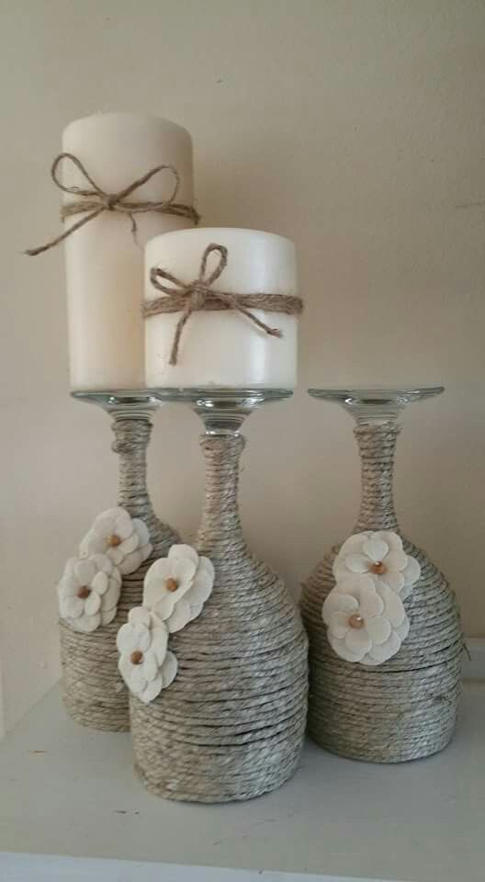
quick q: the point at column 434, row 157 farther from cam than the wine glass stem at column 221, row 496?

Yes

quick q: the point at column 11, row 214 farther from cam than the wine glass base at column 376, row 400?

Yes

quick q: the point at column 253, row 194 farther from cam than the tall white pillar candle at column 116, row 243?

Yes

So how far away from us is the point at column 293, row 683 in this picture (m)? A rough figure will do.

Approximately 0.46 metres

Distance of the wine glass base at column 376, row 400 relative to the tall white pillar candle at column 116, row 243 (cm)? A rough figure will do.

Approximately 17 centimetres

